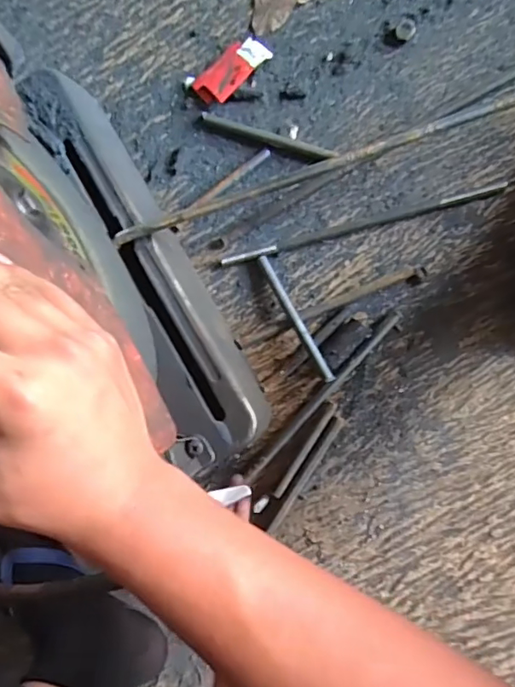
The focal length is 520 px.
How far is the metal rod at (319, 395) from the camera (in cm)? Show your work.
Endpoints: (397, 312), (244, 482)
Actual size ≈ 24.4 cm
Size in the image = √((397 − 244)² + (482 − 312)²) = 229 px
Distance = focal length × actual size / size in the image = 520 × 24.4 / 229 = 55.4 cm
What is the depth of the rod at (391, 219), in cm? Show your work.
Endpoints: (277, 248), (507, 186)
Actual size ≈ 25.0 cm
Size in the image = √((507 − 277)² + (248 − 186)²) = 238 px
Distance = focal length × actual size / size in the image = 520 × 25.0 / 238 = 54.6 cm
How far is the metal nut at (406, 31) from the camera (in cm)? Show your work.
Endpoints: (405, 17), (405, 42)
Actual size ≈ 2.6 cm
Size in the image = 42 − 17 = 25 px
Distance = focal length × actual size / size in the image = 520 × 2.6 / 25 = 54.1 cm
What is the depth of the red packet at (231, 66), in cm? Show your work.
Endpoints: (200, 99), (261, 42)
Actual size ≈ 9.1 cm
Size in the image = √((261 − 200)² + (99 − 42)²) = 83 px
Distance = focal length × actual size / size in the image = 520 × 9.1 / 83 = 57.0 cm
